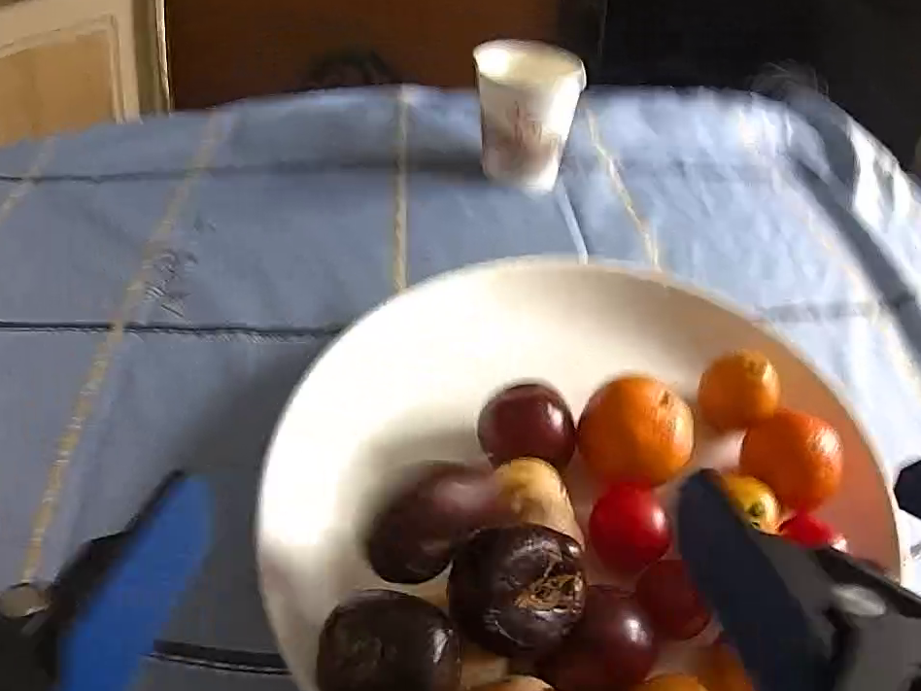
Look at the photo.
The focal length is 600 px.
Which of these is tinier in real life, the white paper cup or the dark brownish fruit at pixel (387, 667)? the dark brownish fruit
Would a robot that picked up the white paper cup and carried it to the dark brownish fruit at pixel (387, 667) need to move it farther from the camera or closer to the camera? closer
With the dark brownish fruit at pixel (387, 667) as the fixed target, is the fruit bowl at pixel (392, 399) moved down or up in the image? down
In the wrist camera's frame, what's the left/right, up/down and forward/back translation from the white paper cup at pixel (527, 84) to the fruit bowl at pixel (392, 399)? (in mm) left by 74 millimeters / down by 179 millimeters / back by 97 millimeters
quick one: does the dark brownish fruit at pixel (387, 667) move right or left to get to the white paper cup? right
